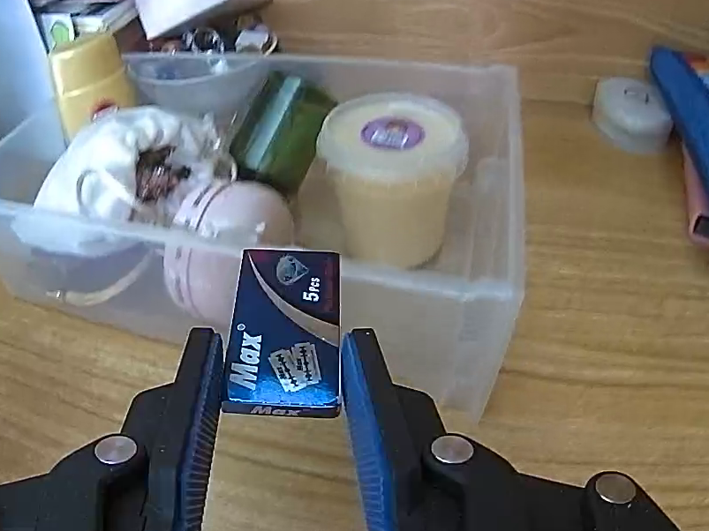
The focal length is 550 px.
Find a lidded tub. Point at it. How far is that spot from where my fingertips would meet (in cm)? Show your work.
Where the fingertips would meet: pixel (282, 363), depth ~ 12.9 cm
Lidded tub: pixel (392, 166), depth ~ 22.5 cm
Ahead = object depth - fingertip depth = 22.5 - 12.9 = 9.6 cm
Right of the fingertips ~ 4.7 cm
Down from the fingertips ~ -5.6 cm
Total distance = sqrt(ahead**2 + right**2 + down**2) = sqrt(9.6**2 + 4.7**2 + (-5.6)**2) = 12.1 cm
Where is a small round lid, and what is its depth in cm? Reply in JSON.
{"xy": [630, 104], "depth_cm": 32.1}
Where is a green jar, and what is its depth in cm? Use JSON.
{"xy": [282, 135], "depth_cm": 26.4}
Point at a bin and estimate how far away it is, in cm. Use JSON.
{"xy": [471, 325], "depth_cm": 16.3}
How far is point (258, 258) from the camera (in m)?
0.141
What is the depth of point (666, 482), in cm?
15.4
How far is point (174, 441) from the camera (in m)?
0.081
